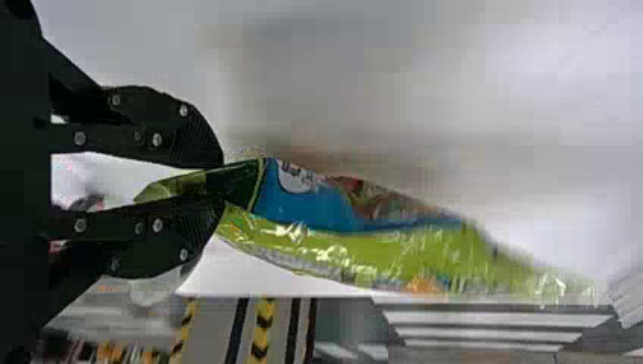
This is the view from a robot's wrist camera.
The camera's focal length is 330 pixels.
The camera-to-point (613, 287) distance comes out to 0.4 m.
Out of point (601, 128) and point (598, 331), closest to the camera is point (601, 128).
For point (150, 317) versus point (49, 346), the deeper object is point (49, 346).
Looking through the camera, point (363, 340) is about 5.6 m away.
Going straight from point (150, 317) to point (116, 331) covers 2.2 m.
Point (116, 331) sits 6.4 m from the camera.
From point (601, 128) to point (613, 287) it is 0.4 m.
